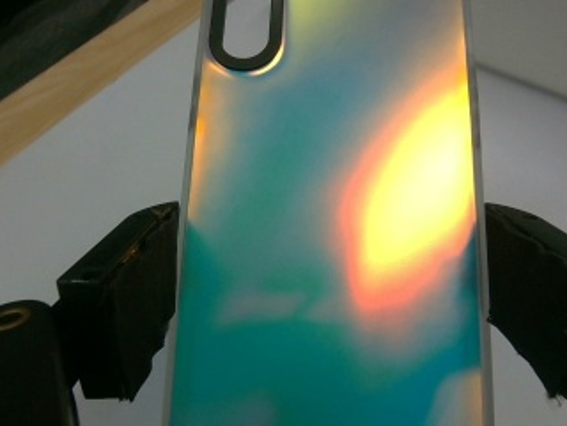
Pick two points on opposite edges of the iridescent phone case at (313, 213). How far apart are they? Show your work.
Physical size: about 6.6 cm
Edges: (181, 213), (482, 213)
Size in pixels = 482 - 181 = 301 px
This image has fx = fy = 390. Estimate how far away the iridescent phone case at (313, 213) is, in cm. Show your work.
Depth = focal length * physical size / size in pixels = 390 * 6.6 / 301 = 8.6 cm
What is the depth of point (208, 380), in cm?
7.8
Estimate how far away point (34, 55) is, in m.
1.392
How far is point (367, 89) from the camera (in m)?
0.089
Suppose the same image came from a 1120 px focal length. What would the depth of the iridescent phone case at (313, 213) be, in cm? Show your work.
Depth = focal length * physical size / size in pixels = 1120 * 6.6 / 301 = 24.6 cm
